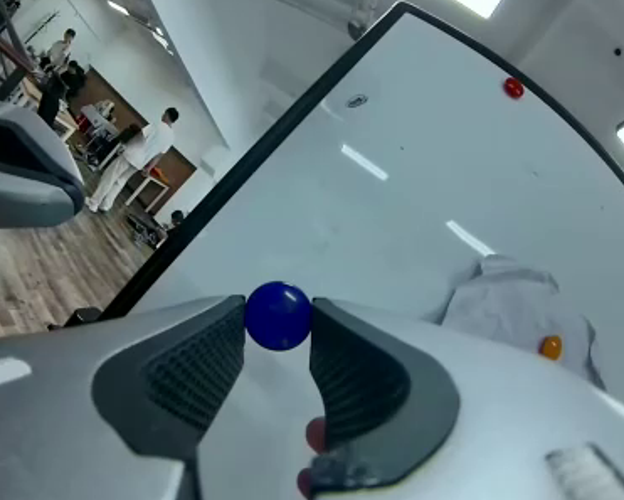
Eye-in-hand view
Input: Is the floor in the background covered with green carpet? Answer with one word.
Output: No
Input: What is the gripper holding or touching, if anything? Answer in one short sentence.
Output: The gripper is holding a round, dark blue object between its fingertips.
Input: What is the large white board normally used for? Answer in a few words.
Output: Writing and drawing with markers
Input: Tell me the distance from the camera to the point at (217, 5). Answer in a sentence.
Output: Relative to the camera, the point at (217, 5) sits at a depth of 1.86 metres.
